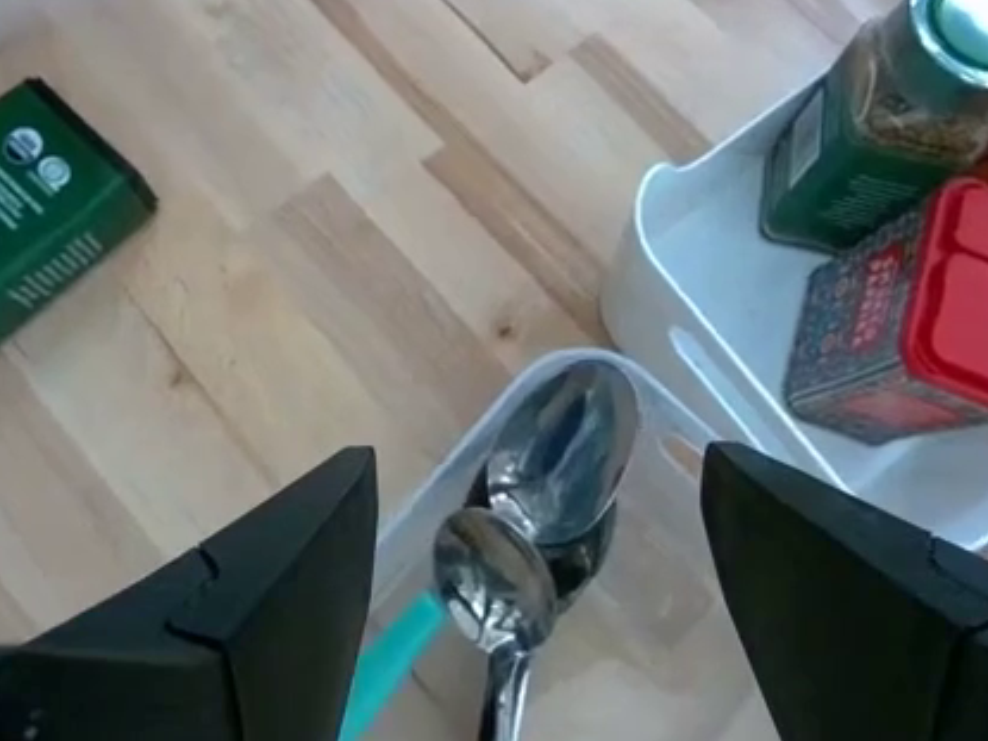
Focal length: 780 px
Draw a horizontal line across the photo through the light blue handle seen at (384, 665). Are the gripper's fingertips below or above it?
The gripper's fingertips appear above the light blue handle seen at (384, 665) in the photo.

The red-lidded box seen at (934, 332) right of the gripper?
yes

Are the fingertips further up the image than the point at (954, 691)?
Yes.

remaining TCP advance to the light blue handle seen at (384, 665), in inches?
3.2 in along the approach axis.

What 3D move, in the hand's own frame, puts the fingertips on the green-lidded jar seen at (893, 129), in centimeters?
The fingertips will meet the green-lidded jar seen at (893, 129) after a gripper-frame move of 11.2 cm to the right, 3.8 cm up and 14.5 cm forward.

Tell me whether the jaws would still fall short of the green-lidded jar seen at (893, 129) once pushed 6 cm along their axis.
yes

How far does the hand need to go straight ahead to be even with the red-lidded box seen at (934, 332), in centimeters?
Looks like 10.7 cm.

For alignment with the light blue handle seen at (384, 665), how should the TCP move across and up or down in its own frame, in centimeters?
To line the gripper up with the light blue handle seen at (384, 665) in its own frame, it should move 4.0 cm to the left and 10.6 cm down.

